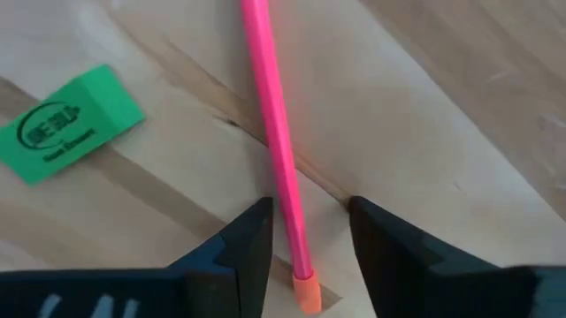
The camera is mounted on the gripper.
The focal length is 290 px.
In the image seen by the wrist camera, must the arm shift upward or downward to aim at the green eraser at (x=71, y=124)?
Answer:
up
distance gripper fingertips→the pink pencil at (x=276, y=150)? [centimeters] Leave out the unit.
Answer:
2.9
